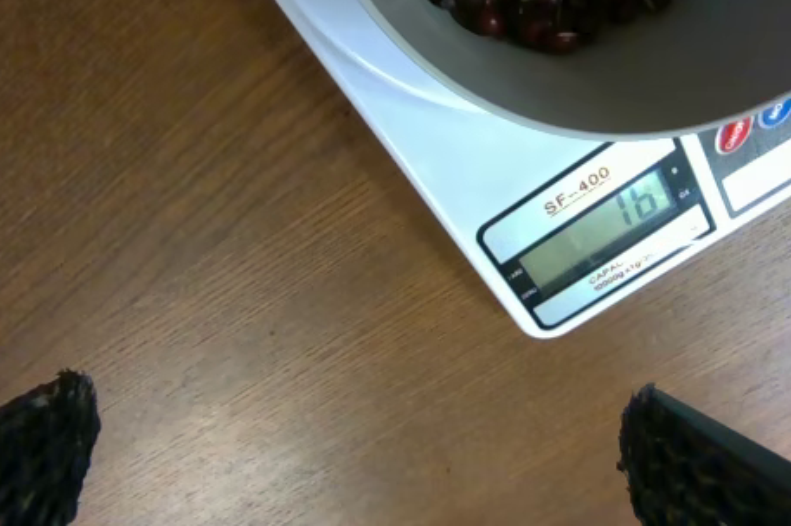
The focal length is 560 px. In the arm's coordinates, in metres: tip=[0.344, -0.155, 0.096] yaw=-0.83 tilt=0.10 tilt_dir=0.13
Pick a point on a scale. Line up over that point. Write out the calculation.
Scale: pixel (573, 215)
Where the gripper would land: (349, 202)
Error right in the picture ≈ 0.071 m
Error up in the picture ≈ 0.001 m
Picture right, in the arm's axes = (cos(yaw), sin(yaw)) = (cos(-0.83), sin(-0.83)) = (0.675, -0.738)
Picture up, in the arm's axes = (-sin(yaw), cos(yaw)) = (0.738, 0.675)
Move = error right · picture right + error up · picture up = 0.071 · (0.675, -0.738) + 0.001 · (0.738, 0.675) = (0.049, -0.052) m
New position = tip + move = (0.344, -0.155) + (0.049, -0.052) = (0.393, -0.207) m
Distance to move = √(0.049² + (-0.052)²) = 0.071 m
Lined up before the move (within 0.02 m)? 0.071 ≥ 0.02, so no
